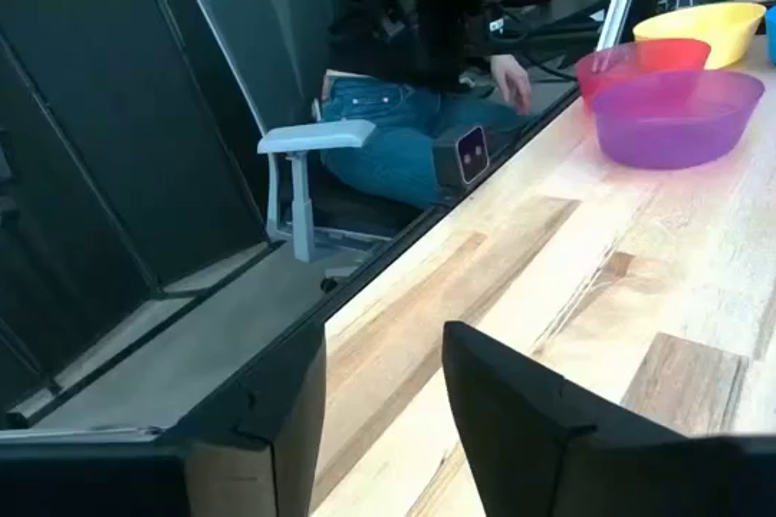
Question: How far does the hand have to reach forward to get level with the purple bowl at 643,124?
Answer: 11.1 in

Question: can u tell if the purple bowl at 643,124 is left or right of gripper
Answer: right

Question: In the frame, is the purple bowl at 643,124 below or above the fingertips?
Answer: above

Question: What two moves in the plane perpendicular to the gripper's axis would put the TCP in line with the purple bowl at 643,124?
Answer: right 8.7 in; up 1.1 in

